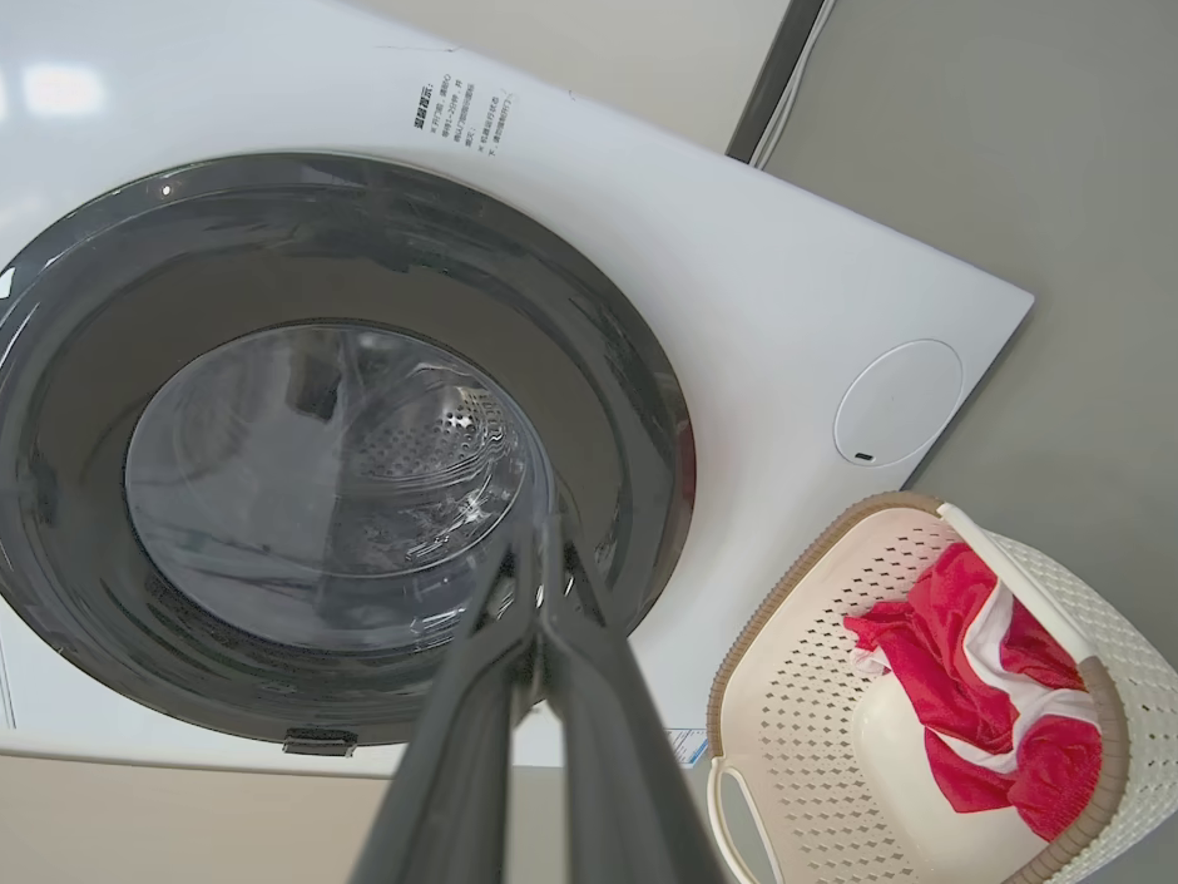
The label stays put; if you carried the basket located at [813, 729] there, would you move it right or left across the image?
left
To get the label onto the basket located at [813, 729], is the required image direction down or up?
down
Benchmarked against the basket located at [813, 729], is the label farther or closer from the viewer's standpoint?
closer
